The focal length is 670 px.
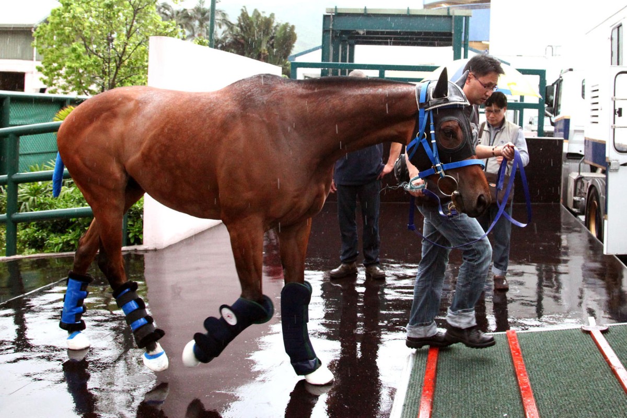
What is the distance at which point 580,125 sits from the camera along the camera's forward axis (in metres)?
12.9

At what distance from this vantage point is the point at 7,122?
39.0 feet

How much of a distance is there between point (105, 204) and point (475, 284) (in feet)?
7.96

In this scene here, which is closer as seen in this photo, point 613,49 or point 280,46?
point 613,49

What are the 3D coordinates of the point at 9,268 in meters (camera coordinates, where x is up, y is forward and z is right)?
(-0.62, 6.92, -3.16)

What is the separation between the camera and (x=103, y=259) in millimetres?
4449

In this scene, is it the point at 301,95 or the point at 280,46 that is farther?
the point at 280,46

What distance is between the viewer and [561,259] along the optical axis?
24.9 ft

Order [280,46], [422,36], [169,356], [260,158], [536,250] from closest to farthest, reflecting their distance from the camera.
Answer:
1. [260,158]
2. [169,356]
3. [536,250]
4. [422,36]
5. [280,46]

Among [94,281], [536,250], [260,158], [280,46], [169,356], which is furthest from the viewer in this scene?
[280,46]

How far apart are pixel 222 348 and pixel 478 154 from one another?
7.79ft

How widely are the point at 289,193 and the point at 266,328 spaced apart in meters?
1.72

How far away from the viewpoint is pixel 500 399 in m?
3.69

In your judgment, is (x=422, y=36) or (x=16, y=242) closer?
(x=16, y=242)

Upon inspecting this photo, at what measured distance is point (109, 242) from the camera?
4.30 metres

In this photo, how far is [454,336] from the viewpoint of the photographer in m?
4.36

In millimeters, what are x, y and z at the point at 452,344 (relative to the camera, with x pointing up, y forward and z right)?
(-927, 4562, 949)

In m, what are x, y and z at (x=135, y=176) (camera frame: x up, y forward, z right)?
(0.20, 4.18, -1.11)

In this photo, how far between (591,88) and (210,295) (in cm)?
685

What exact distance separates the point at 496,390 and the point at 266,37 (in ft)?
248

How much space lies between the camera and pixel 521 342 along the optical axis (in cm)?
465

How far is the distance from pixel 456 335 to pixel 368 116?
1625 mm

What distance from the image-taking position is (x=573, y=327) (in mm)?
4906
